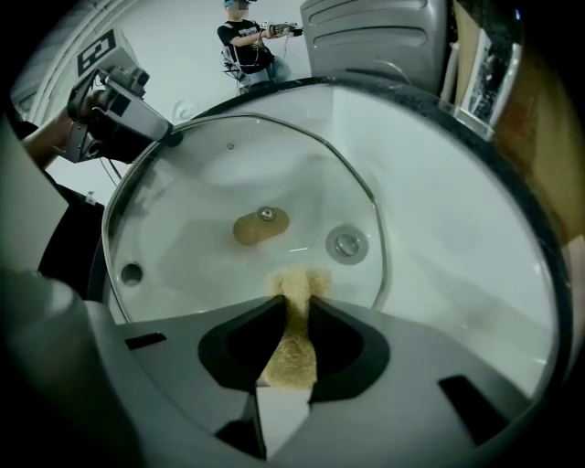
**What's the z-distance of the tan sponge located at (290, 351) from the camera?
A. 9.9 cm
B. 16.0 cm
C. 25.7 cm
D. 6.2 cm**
A

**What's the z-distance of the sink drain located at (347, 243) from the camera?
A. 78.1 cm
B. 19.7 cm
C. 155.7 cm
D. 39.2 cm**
B

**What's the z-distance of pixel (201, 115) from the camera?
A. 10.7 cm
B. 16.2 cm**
B

